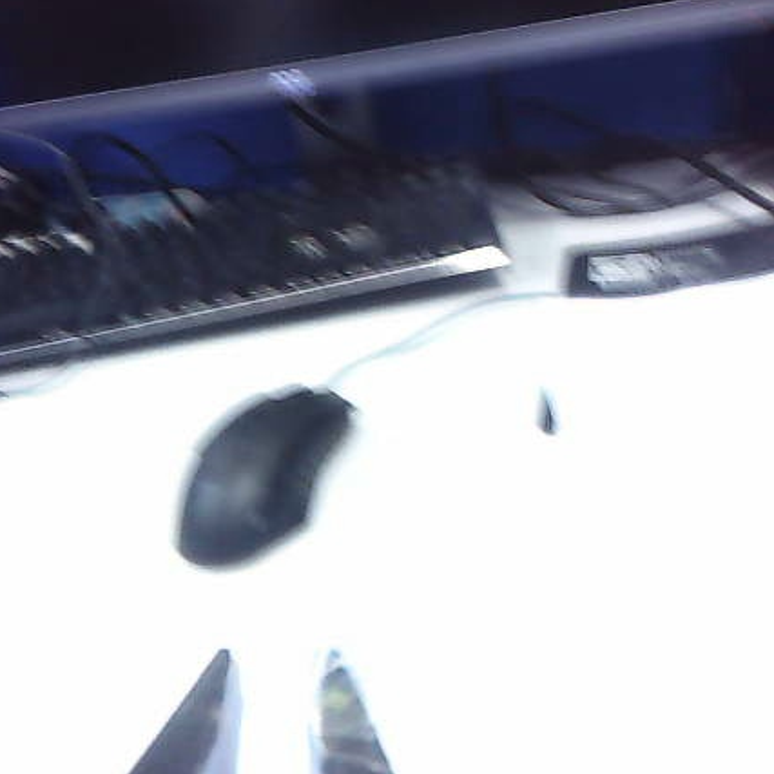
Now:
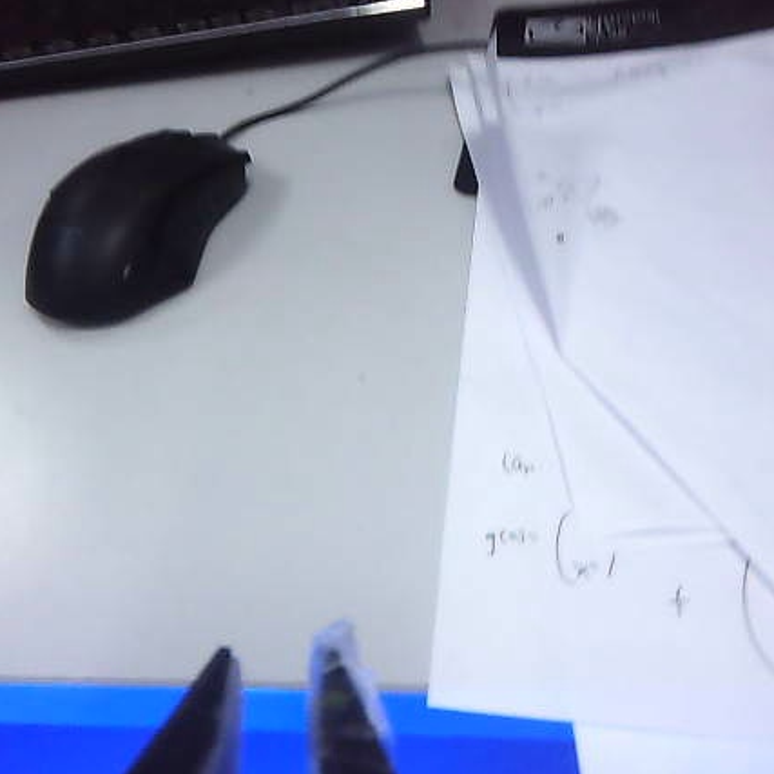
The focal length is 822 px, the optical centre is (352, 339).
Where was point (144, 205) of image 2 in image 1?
[269, 460]
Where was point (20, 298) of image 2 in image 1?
[167, 543]
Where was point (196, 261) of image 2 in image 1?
[308, 499]
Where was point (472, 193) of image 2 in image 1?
[550, 429]
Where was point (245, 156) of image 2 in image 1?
[350, 405]
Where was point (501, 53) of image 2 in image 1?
[573, 293]
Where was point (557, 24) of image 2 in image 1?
[622, 263]
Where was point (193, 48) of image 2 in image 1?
[302, 301]
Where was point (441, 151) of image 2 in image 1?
[523, 390]
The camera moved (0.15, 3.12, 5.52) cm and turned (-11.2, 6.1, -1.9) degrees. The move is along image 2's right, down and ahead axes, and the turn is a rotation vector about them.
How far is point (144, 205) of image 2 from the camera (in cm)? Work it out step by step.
Same point in image 1: (269, 460)
Lens distortion: small
Without the rotation = (269, 460) rotated by (11.2, -6.1, 1.9) degrees = (179, 295)
Shift in y = 295 - 205 = 90 px
Pixels from centre = 295 - 339 = -44 px
Depth = (focal length · move down - pixels from centre · move ahead) / shift = (822 · 3.12 - (-44) · 5.52) / 90 = (2564.64 - (-242.88)) / 90 = 2807.52 / 90 = 31.2 cm
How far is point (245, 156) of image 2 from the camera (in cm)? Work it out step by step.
Same point in image 1: (350, 405)
Lens distortion: small
Without the rotation = (350, 405) rotated by (11.2, -6.1, 1.9) degrees = (262, 242)
Shift in y = 242 - 156 = 86 px
Pixels from centre = 242 - 339 = -97 px
Depth = (focal length · move down - pixels from centre · move ahead) / shift = (822 · 3.12 - (-97) · 5.52) / 86 = (2564.64 - (-535.44)) / 86 = 3100.08 / 86 = 36.0 cm
